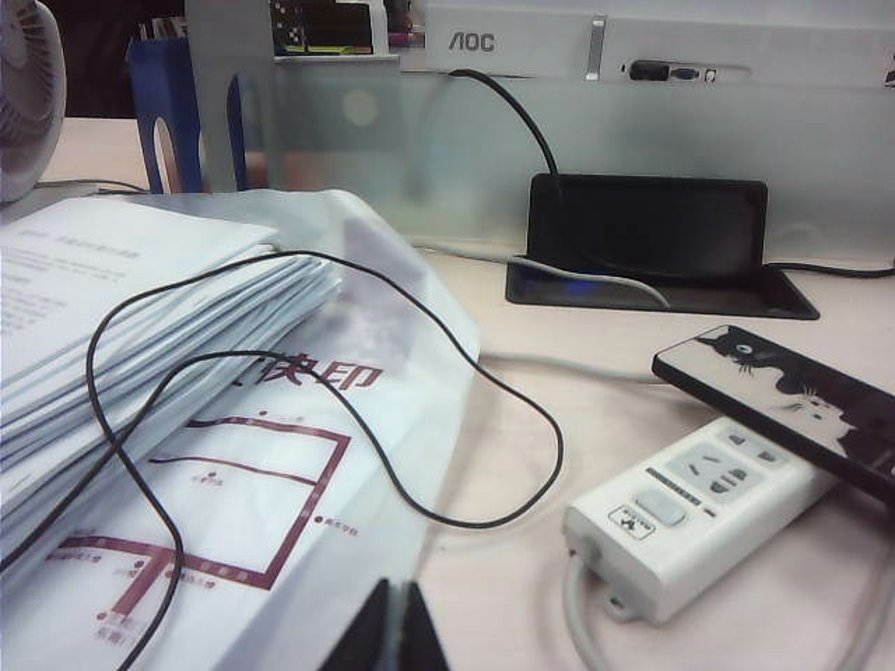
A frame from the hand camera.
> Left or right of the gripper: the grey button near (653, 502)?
right
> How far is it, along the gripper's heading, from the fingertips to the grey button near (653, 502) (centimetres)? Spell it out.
fifteen centimetres
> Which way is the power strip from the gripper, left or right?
right
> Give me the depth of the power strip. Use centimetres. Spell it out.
twenty-eight centimetres
